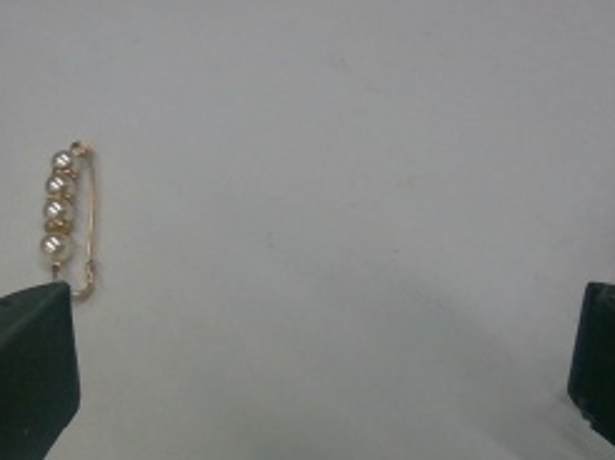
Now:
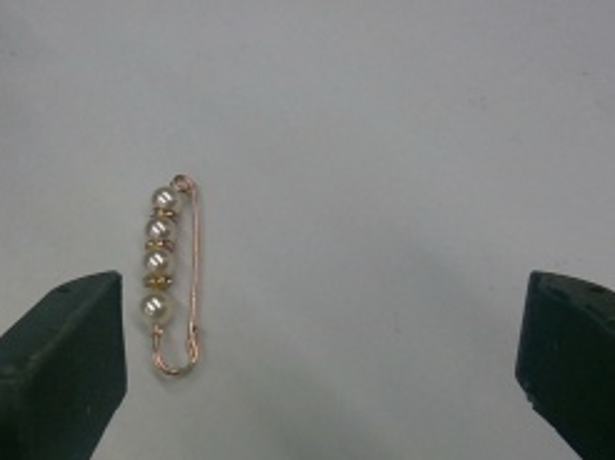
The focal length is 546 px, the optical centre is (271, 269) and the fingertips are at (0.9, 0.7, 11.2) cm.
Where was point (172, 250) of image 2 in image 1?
[71, 201]
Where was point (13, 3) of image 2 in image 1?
out of view
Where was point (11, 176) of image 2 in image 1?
out of view
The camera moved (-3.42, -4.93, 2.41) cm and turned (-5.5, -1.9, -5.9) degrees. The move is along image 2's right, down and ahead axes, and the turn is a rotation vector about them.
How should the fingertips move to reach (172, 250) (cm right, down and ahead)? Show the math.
Match in image 1: (71, 201)
Lens distortion: small
Corrected for the turn = (71, 201) rotated by (5.5, 1.9, 5.9) degrees = (99, 129)
Disparity in y = 129 - 250 = -121 px
Pixels from centre = 129 - 269 = -140 px
Depth = (focal length * move down - pixels from centre * move ahead) / disparity = (546 * (-4.93) - (-140) * 2.41) / (-121) = (-2691.78 - (-337.4)) / (-121) = -2354.38 / (-121) = 19.5 cm
Right of the camera = (x - centre x) * depth / focal length = (172 - 271) * 19.5 / 546 = -3.5 cm
Down from the camera = (y - centre y) * depth / focal length = (250 - 269) * 19.5 / 546 = -0.7 cm
From the fingertips = (right, down, depth) - fingertips = (-3.5, -0.7, 19.5) - (0.9, 0.7, 11.2) = (-4.4, -1.4, 8.3) cm
Would closing now pinch that exact spot? no
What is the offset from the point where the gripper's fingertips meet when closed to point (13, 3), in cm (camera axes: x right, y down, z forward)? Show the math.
Match in image 1: out of view, so can't triangulate
Estimated depth ≈ 25.6 cm
Right of the camera ≈ -12.2 cm
Down from the camera ≈ -12.6 cm
From the fingertips = (right, down, depth) - fingertips = (-12.2, -12.6, 25.6) - (0.9, 0.7, 11.2) = (-13.1, -13.3, 14.4) cm
Would closing now pinch that exact spot? no
